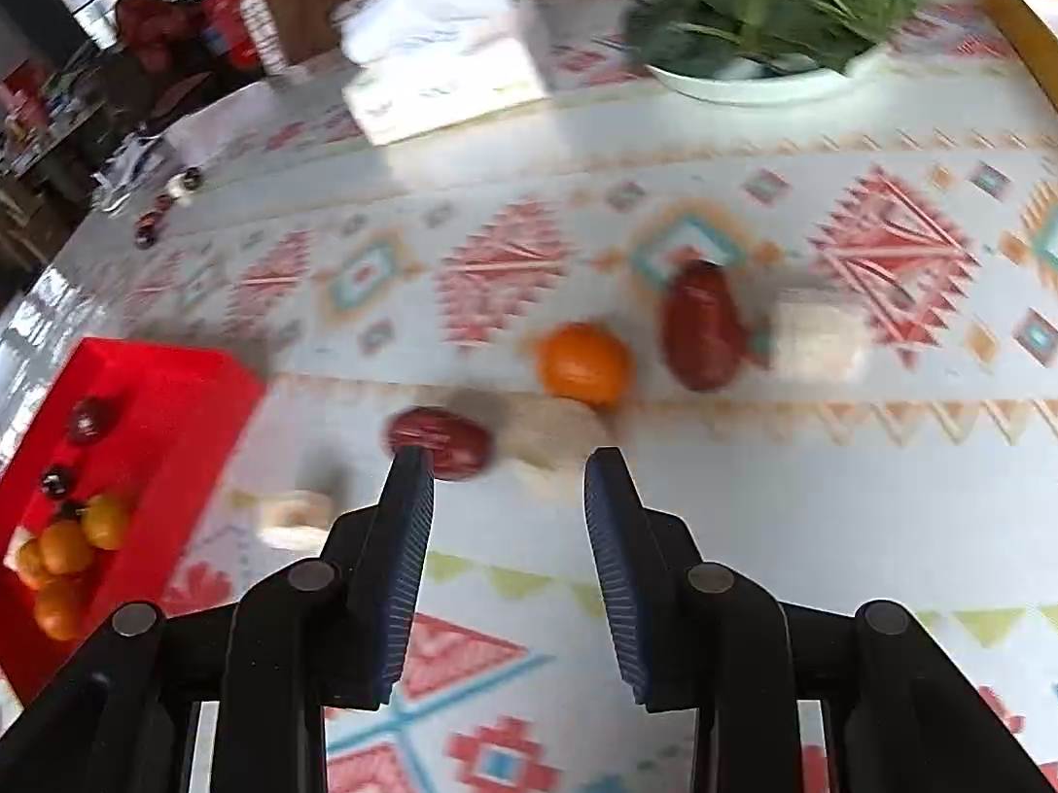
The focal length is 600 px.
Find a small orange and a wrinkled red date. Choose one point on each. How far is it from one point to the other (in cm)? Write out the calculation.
Small orange: pixel (585, 363), depth ≈ 20.1 cm
Wrinkled red date: pixel (455, 442), depth ≈ 20.8 cm
Offset in the image plane ≈ 5.3 cm
Depth offset = 20.8 - 20.1 = 0.7 cm
Total distance = sqrt(offset in the image plane^2 + depth offset^2) = sqrt(5.3^2 + 0.7^2) = 5.3 cm
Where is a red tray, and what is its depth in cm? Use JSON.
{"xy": [163, 481], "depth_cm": 24.7}
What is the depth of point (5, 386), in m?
0.54
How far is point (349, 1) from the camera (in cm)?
87.3
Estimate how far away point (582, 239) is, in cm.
28.5
